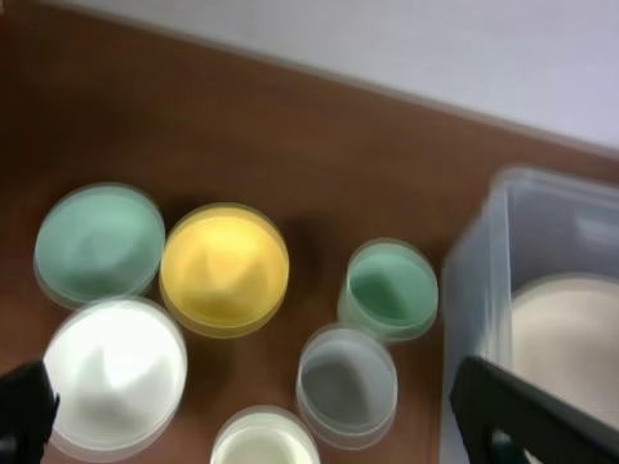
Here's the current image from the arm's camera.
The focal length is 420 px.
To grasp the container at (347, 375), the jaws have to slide right.
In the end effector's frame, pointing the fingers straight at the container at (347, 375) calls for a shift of 3 in right and 8 in down.
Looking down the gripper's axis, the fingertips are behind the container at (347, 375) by 8 in.
